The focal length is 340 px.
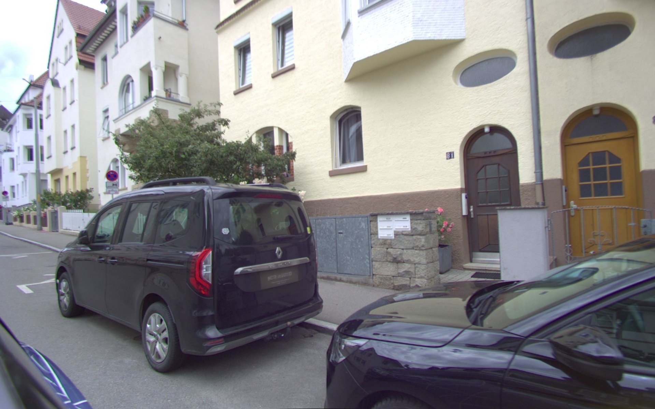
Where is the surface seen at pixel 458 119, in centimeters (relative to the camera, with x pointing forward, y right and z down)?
(697, 278, -167)

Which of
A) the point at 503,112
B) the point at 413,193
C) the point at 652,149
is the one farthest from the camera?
the point at 413,193

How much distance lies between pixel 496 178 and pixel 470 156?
66 centimetres

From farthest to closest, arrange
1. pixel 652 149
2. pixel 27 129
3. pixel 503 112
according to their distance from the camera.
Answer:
pixel 27 129 → pixel 503 112 → pixel 652 149

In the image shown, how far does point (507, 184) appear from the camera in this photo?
6.69 meters

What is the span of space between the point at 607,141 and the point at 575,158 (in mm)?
480

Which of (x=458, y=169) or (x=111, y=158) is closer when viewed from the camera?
(x=458, y=169)

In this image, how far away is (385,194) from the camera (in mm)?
8006

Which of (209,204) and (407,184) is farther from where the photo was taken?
(407,184)

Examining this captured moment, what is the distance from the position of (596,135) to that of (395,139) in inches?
144

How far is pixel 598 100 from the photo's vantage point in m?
5.47

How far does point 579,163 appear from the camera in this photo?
590 centimetres

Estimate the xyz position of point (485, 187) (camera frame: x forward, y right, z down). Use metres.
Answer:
(6.90, 3.31, -0.32)

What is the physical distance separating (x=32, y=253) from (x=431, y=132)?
13876 millimetres

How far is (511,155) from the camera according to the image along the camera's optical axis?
21.6 feet

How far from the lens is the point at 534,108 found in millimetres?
6149

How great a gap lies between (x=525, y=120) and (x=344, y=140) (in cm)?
489

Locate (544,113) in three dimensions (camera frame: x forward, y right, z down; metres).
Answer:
(5.91, 3.86, -1.52)

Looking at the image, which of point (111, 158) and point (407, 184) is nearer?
point (407, 184)

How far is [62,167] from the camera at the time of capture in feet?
86.9

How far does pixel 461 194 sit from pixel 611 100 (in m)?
2.73

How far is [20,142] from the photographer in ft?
113

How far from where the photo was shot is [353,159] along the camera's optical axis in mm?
9252
